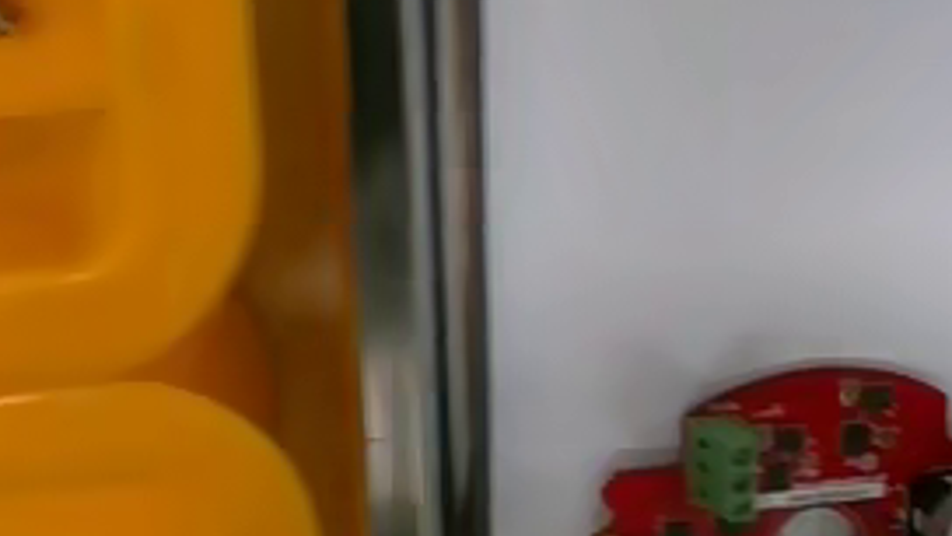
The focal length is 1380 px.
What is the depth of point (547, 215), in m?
0.25
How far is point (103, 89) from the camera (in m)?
0.23
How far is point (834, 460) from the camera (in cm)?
26.8
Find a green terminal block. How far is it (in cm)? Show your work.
Pixel: (719, 460)
Opposite edges: (722, 418), (722, 520)
Size in the image = 520 - 418 = 102 px
Actual size ≈ 1.9 cm
Distance from the camera = focal length × actual size / size in the image = 1380 × 1.9 / 102 = 25.7 cm
